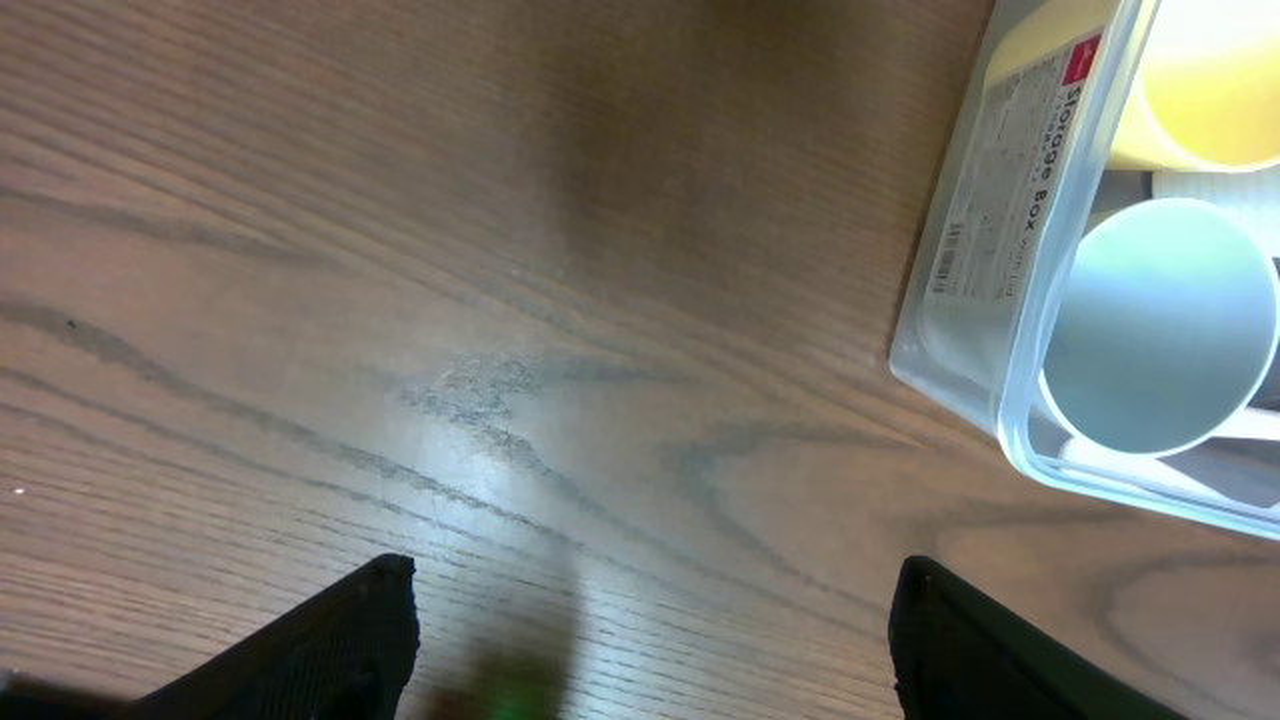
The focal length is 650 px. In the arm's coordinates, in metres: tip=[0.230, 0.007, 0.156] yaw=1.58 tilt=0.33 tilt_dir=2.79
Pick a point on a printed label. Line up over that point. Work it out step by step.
Printed label: pixel (1007, 189)
Spot straight below the gripper: (592, 382)
Offset right in the picture ≈ 0.125 m
Offset up in the picture ≈ 0.072 m
Picture right, in the arm's axes = (cos(yaw), sin(yaw)) = (cos(1.58), sin(1.58)) = (-0.009, 1.000)
Picture up, in the arm's axes = (-sin(yaw), cos(yaw)) = (-1.000, -0.009)
Move = offset right × picture right + offset up × picture up = 0.125 × (-0.009, 1.000) + 0.072 × (-1.000, -0.009) = (-0.073, 0.124) m
New position = tip + move = (0.230, 0.007) + (-0.073, 0.124) = (0.157, 0.131) m
Length of the move = √((-0.073)² + 0.124²) = 0.144 m
Lined up to begin with (within 0.02 m)? 0.144 ≥ 0.02, so no
